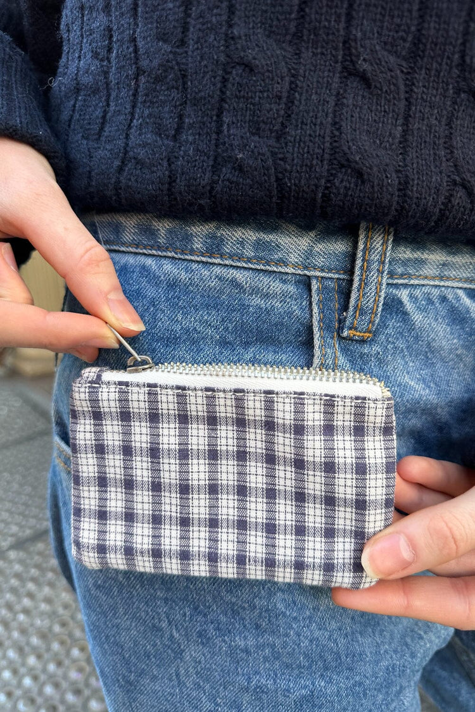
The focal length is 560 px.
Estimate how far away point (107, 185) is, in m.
0.23
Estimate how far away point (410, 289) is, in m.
0.23
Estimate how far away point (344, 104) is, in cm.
20.6
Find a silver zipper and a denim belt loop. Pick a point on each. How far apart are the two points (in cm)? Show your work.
Silver zipper: at (247, 371), depth ~ 21.8 cm
Denim belt loop: at (368, 282), depth ~ 22.3 cm
Offset in the image plane ~ 6.0 cm
Depth offset = 22.3 - 21.8 = 0.5 cm
Total distance = sqrt(offset in the image plane**2 + depth offset**2) = sqrt(6.0**2 + 0.5**2) = 6.0 cm
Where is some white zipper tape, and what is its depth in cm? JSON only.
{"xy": [256, 378], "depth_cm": 21.3}
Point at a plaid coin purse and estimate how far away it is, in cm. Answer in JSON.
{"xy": [230, 471], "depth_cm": 22.2}
